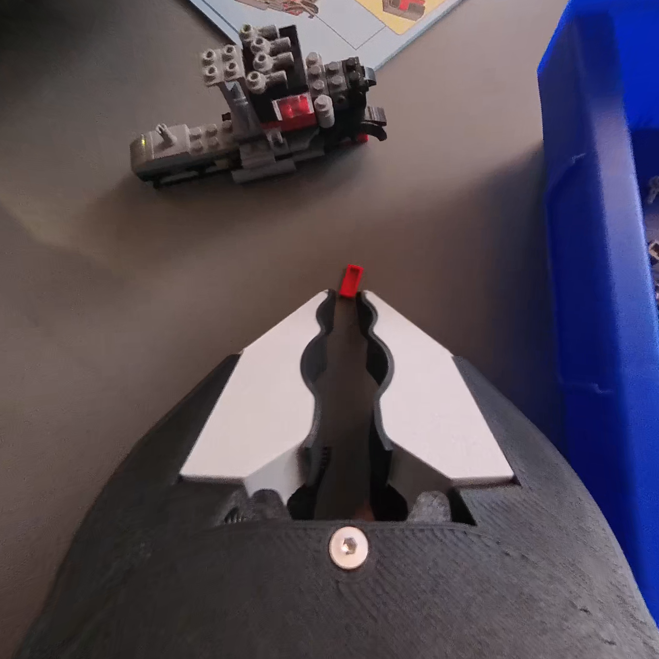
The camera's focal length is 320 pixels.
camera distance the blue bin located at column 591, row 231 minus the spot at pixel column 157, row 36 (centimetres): -10.7
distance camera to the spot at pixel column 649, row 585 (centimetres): 7.6
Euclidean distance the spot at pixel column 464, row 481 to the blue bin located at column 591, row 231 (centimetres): 9.1
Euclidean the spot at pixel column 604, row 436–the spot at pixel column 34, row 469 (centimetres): 23.1
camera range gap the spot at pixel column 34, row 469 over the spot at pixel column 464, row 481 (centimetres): 10.0
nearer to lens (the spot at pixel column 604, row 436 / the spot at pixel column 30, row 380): spot at pixel column 604, row 436
